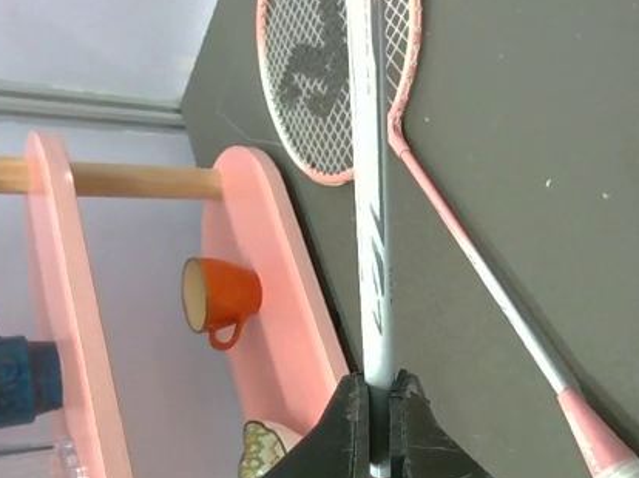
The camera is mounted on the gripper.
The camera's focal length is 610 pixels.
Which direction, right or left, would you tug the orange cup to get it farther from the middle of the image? left
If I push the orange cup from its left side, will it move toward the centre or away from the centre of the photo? toward the centre
